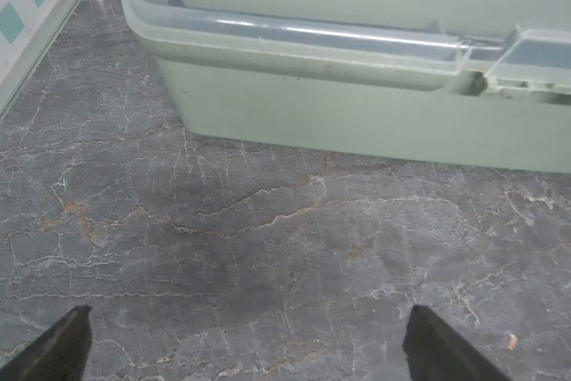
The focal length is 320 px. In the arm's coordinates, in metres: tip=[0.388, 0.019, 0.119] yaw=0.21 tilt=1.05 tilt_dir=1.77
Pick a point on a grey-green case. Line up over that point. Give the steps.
Grey-green case: pixel (379, 114)
Where the gripper would land: (243, 352)
Gap right in the image ≈ 0.081 m
Gap up in the image ≈ 0.114 m
Image right, in the arm's axes = (cos(yaw), sin(yaw)) = (cos(0.21), sin(0.21)) = (0.978, 0.208)
Image up, in the arm's axes = (-sin(yaw), cos(yaw)) = (-0.208, 0.978)
Move = gap right × image right + gap up × image up = 0.081 × (0.978, 0.208) + 0.114 × (-0.208, 0.978) = (0.056, 0.128) m
New position = tip + move = (0.388, 0.019) + (0.056, 0.128) = (0.444, 0.147) m
Length of the move = √(0.056² + 0.128²) = 0.140 m
Lined up already (within 0.02 m)? 0.140 ≥ 0.02, so no
